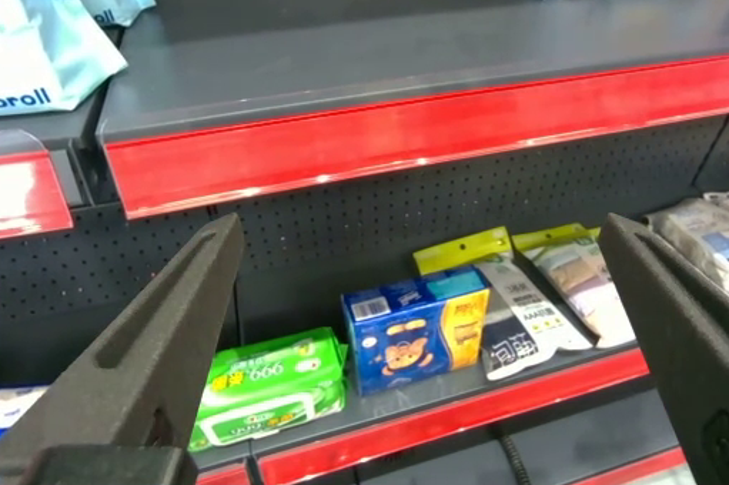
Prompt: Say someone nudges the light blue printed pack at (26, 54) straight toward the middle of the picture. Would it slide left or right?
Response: right

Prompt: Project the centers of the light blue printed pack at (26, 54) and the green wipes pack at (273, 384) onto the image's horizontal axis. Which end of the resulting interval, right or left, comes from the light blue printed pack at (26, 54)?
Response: left

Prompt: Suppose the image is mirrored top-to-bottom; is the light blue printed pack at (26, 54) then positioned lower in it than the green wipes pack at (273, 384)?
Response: yes

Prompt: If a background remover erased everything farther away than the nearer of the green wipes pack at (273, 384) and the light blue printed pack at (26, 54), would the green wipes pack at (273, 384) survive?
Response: no

